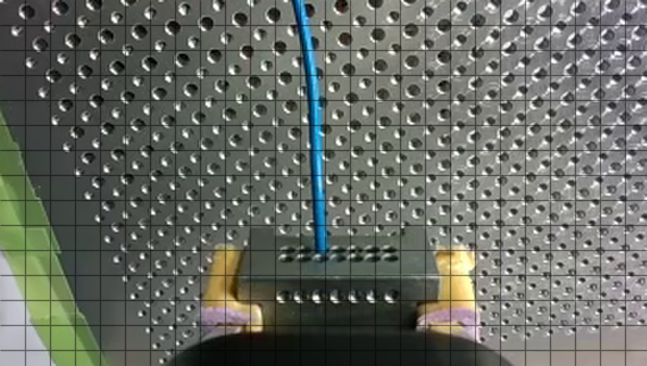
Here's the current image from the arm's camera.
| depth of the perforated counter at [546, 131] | 390 millimetres |
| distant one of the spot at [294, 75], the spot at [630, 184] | the spot at [630, 184] |
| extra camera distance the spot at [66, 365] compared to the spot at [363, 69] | 149 millimetres |
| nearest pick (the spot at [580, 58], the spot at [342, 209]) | the spot at [580, 58] |
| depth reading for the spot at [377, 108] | 377 millimetres |
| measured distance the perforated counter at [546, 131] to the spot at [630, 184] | 85 millimetres |
